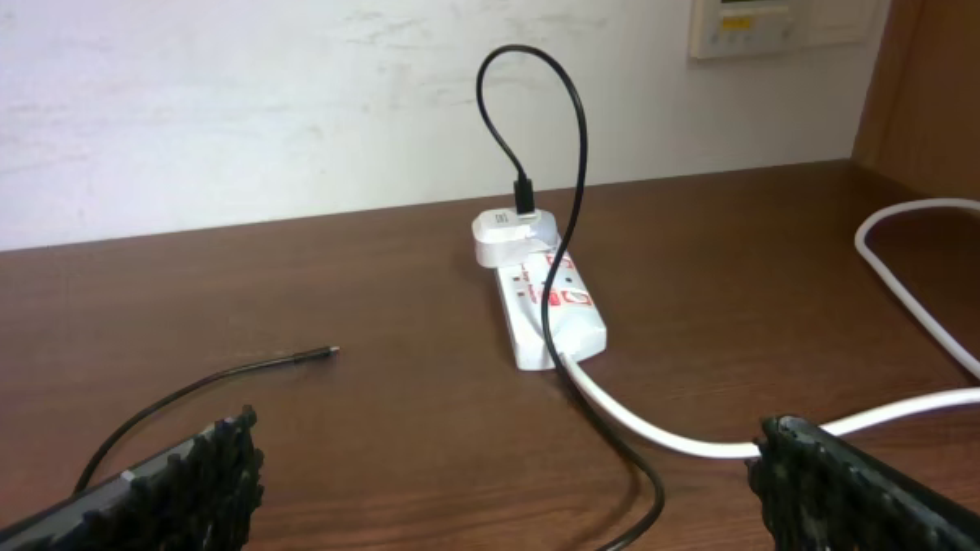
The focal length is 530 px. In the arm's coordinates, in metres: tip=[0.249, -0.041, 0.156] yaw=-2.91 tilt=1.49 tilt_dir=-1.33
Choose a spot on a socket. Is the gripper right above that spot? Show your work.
Socket: at (556, 298)
Where the gripper would land: below the image
Gap right in the image ≈ 0.022 m
Gap up in the image ≈ 0.260 m
Image right, in the arm's axes = (cos(yaw), sin(yaw)) = (cos(-2.91), sin(-2.91)) = (-0.973, -0.230)
Image up, in the arm's axes = (-sin(yaw), cos(yaw)) = (0.230, -0.973)
Move = gap right × image right + gap up × image up = 0.022 × (-0.973, -0.230) + 0.260 × (0.230, -0.973) = (0.038, -0.258) m
Goal = tip + move = (0.249, -0.041) + (0.038, -0.258) = (0.287, -0.299) m
Length of the move = √(0.038² + (-0.258)²) = 0.261 m
Lined up (within 0.02 m)? 0.261 ≥ 0.02, so no
